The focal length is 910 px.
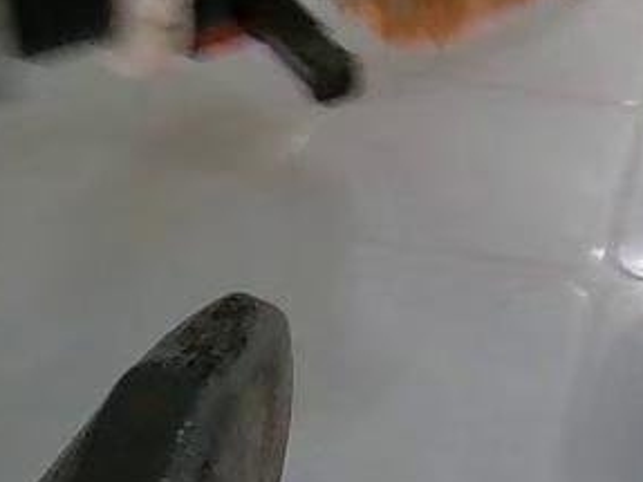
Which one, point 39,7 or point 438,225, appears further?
point 438,225

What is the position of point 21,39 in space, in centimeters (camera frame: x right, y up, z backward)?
(-6.5, 4.4, -20.9)

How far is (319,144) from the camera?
31.6 cm

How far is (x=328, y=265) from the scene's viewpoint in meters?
0.268

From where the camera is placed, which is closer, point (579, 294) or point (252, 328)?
point (252, 328)

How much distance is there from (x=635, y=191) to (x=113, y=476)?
0.868ft

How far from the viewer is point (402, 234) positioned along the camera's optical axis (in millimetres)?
280

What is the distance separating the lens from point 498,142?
320 millimetres

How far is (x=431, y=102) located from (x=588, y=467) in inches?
6.56

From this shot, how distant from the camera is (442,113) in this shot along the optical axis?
0.334 m

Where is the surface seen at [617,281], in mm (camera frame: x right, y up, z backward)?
(88, -12, -266)

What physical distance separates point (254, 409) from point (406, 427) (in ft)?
0.476

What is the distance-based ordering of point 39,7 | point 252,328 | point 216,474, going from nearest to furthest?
1. point 216,474
2. point 252,328
3. point 39,7

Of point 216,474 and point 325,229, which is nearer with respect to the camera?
point 216,474

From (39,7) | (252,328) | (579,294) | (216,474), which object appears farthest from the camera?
(579,294)

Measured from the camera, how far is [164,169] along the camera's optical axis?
0.301 m

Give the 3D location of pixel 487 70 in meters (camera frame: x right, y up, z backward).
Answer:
(0.066, 0.067, -0.360)

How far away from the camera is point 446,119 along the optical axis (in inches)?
13.01

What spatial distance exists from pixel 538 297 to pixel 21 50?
0.490 ft

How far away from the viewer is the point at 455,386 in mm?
232

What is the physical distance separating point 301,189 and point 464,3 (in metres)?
0.077

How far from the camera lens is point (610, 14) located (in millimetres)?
409

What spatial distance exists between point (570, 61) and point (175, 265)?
196 millimetres
